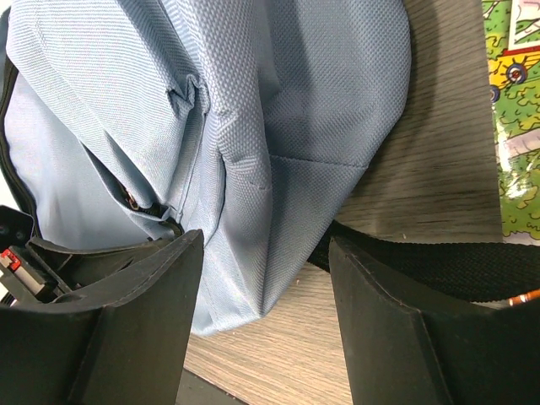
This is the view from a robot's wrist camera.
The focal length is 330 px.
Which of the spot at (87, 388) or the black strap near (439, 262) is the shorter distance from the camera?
the spot at (87, 388)
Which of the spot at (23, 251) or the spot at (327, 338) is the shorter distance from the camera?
the spot at (327, 338)
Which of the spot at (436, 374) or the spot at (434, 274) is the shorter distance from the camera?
the spot at (436, 374)
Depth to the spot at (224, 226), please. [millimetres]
148 mm
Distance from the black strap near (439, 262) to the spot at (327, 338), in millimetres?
97 mm
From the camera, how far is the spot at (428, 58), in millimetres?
132 mm
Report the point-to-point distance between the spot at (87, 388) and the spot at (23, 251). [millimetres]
262 mm
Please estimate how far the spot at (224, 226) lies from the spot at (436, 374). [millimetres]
104 mm
